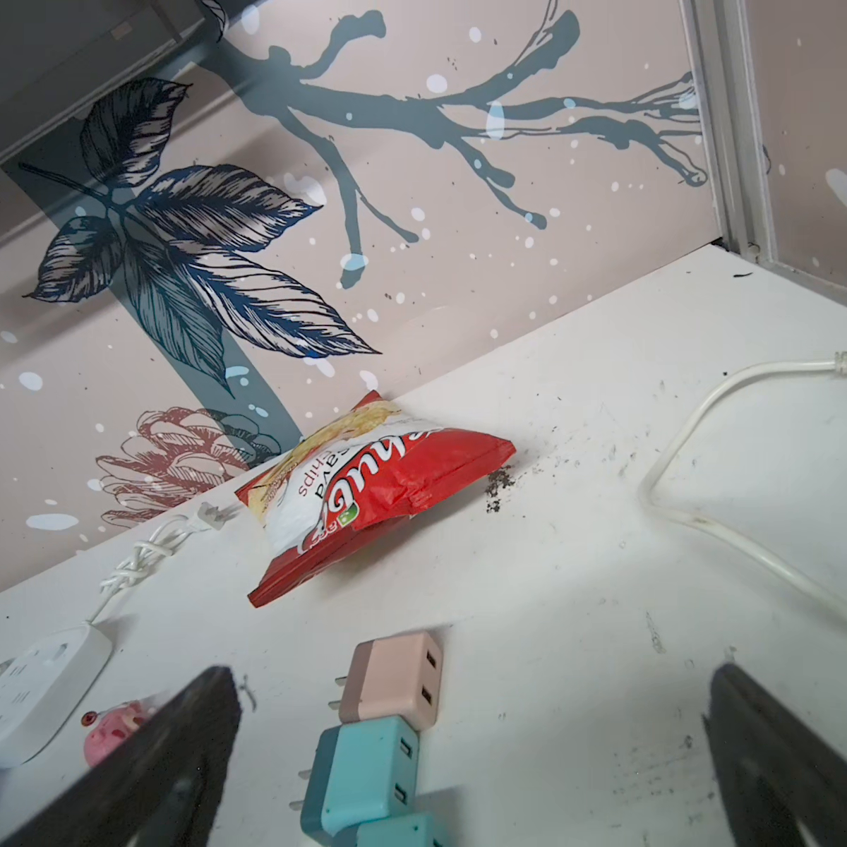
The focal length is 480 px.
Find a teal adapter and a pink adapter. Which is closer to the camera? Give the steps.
Teal adapter: pixel (362, 773), depth ≈ 21.5 cm
Pink adapter: pixel (394, 685), depth ≈ 24.2 cm
Compare the depths: 21.5 < 24.2
Closer: teal adapter
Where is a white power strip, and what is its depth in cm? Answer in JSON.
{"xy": [32, 697], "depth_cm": 37.3}
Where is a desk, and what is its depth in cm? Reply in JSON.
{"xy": [824, 528], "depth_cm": 23.4}
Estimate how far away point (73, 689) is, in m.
0.389
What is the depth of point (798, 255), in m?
0.483
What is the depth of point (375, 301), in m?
0.555
